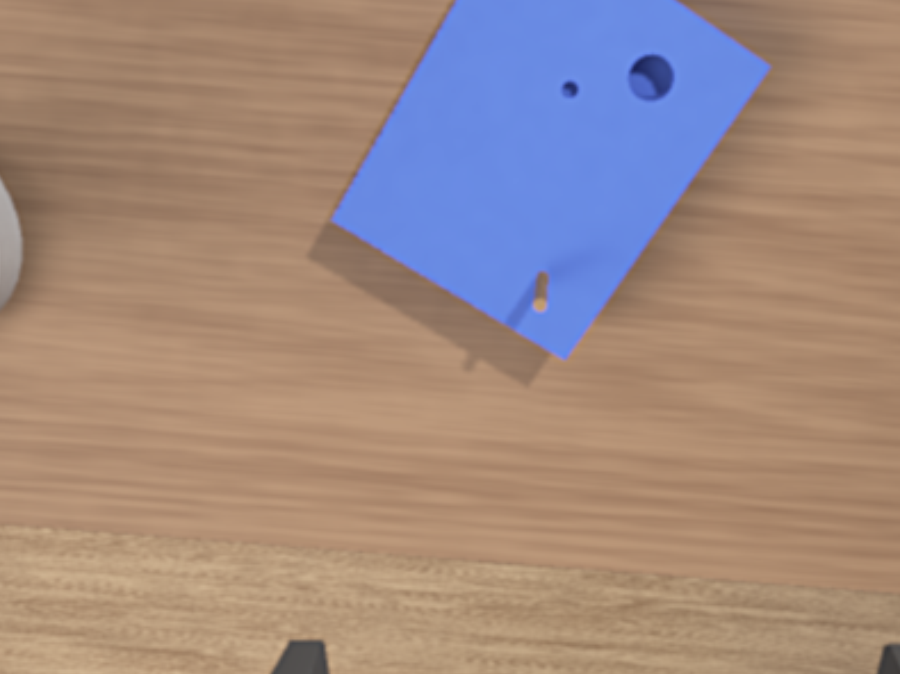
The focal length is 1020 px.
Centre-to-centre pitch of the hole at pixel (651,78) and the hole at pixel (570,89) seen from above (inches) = 1.0 inches
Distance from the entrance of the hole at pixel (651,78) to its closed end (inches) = 0.5 inches
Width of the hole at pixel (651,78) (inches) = 0.6 inches
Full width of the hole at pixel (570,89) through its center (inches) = 0.2 inches
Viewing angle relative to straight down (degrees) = 22 deg
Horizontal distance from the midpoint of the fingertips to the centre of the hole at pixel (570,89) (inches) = 2.0 inches
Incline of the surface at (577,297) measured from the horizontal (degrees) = 0 deg
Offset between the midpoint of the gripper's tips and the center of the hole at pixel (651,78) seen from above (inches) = 2.3 inches
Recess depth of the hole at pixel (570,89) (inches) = 0.2 inches
